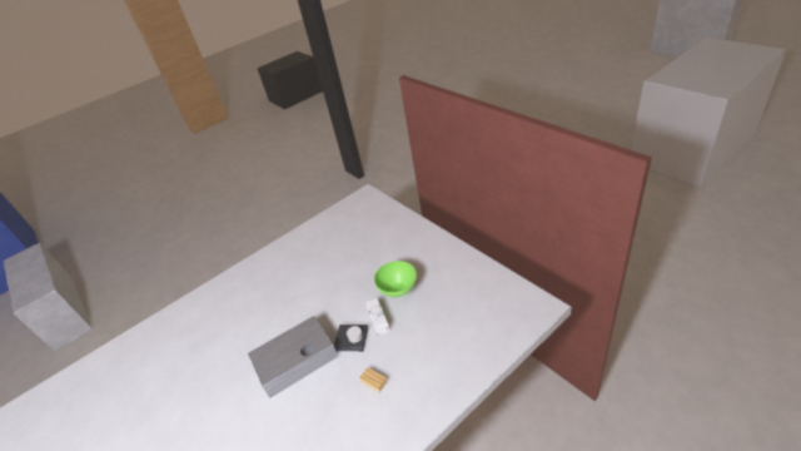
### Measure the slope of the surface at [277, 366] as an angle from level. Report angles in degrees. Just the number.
0

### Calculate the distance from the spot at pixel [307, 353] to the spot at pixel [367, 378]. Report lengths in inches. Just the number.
6

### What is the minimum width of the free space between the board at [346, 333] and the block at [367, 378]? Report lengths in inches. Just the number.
2

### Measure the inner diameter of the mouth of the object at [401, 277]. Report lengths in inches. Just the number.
4

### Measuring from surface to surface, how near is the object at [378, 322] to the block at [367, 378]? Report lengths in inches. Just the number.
3

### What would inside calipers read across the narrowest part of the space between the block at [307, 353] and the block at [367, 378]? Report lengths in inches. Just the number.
3

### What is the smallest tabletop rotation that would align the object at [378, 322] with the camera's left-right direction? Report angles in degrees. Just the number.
71

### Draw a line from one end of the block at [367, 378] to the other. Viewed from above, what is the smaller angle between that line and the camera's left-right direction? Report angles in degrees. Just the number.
35

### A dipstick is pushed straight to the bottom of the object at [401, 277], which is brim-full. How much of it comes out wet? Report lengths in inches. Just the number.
2

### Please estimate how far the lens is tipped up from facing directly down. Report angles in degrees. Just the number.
50

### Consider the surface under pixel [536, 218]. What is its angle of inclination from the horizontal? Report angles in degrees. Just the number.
90

